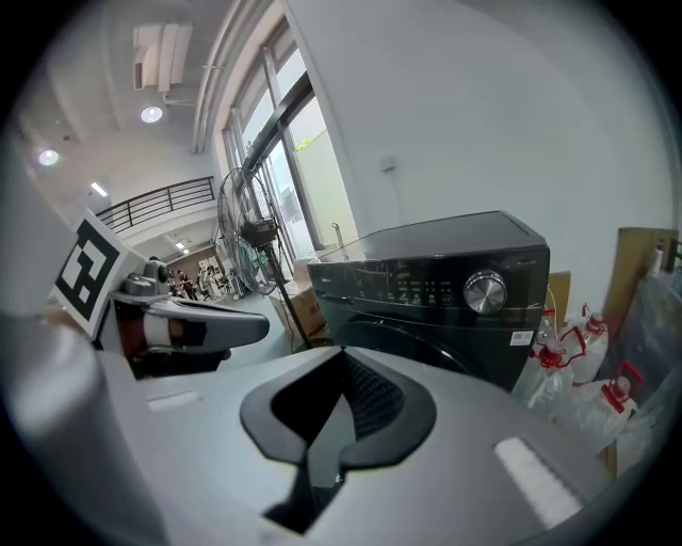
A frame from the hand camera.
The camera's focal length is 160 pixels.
Compute the depth of the silver dial at [486, 292] in camera coordinates.
A: 38.3 centimeters
B: 18.4 centimeters
B
Which is the far one, the spot at pixel [374, 320] or the spot at pixel [337, 129]?
A: the spot at pixel [374, 320]
B: the spot at pixel [337, 129]
B
The spot at pixel [212, 207] or the spot at pixel [375, 249]: which one is farther away from the camera?
A: the spot at pixel [212, 207]
B: the spot at pixel [375, 249]
A
Which of the spot at pixel [246, 154] or the spot at pixel [209, 163] is the shorter distance from the camera?
A: the spot at pixel [246, 154]
B: the spot at pixel [209, 163]
A
In this image, is the spot at pixel [431, 336] over 20 centimeters away from the camera?
A: Yes
B: No
A
Measure the spot at pixel [375, 249] to the silver dial at [486, 292], straight line.
A: 47.5 centimeters
B: 27.2 centimeters
B
Measure how far the spot at pixel [209, 163] and the spot at pixel [431, 336] are from each other.
A: 813.0 centimeters
B: 464.1 centimeters
B
